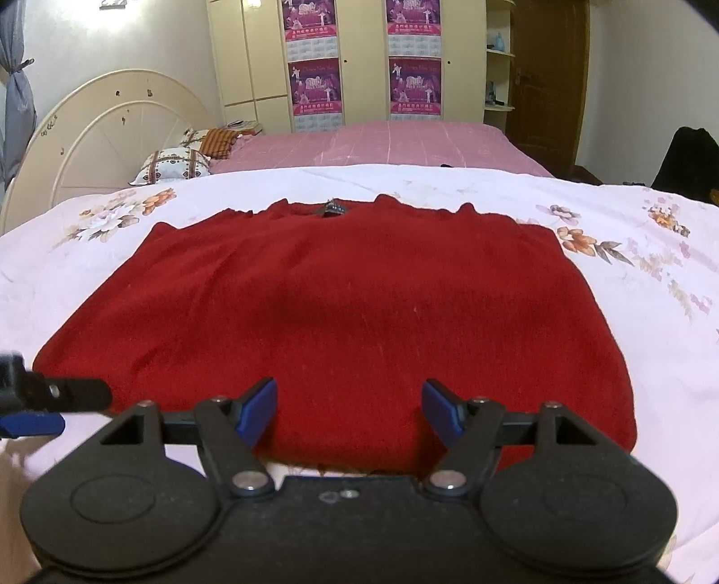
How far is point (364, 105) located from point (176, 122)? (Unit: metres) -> Approximately 1.35 m.
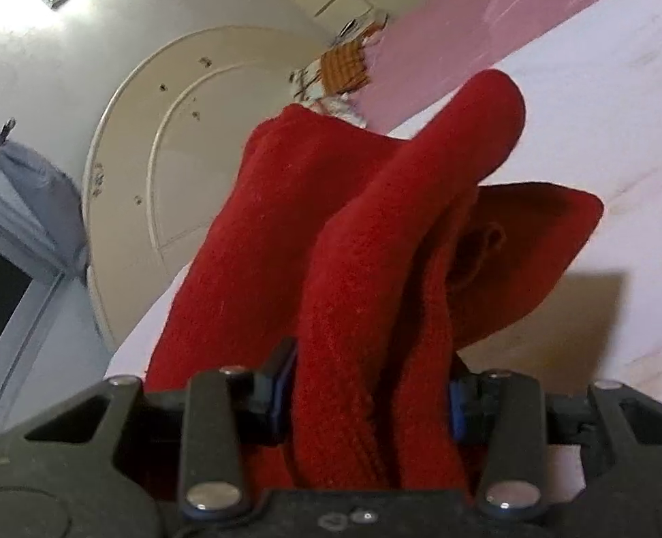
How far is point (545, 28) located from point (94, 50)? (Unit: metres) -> Approximately 1.49 m.
